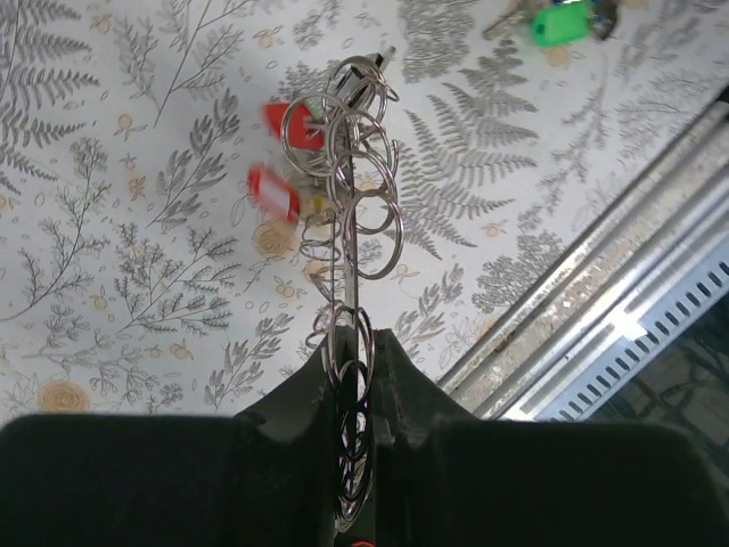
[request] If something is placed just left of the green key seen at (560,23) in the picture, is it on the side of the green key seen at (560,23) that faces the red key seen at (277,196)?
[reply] yes
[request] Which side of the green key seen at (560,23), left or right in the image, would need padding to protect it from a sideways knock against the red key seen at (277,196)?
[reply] left
